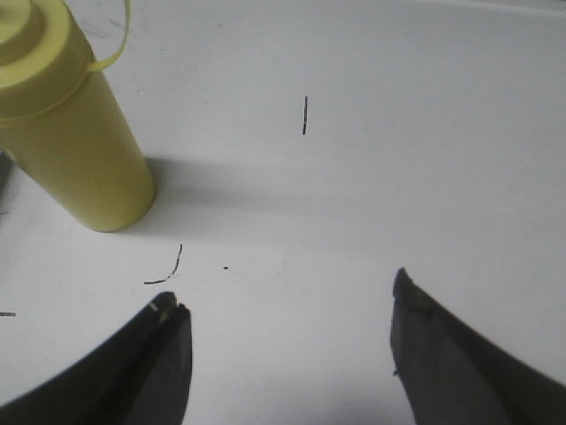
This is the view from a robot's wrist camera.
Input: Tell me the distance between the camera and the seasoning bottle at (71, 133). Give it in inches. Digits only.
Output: 8.2
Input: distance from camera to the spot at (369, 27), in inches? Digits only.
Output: 16.3
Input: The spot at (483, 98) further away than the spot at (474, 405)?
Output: yes
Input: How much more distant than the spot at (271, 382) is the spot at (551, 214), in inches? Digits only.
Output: 2.3
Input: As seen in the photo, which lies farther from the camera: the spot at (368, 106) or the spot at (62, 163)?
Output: spot at (368, 106)
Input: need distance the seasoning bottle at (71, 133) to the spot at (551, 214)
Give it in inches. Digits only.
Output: 13.5
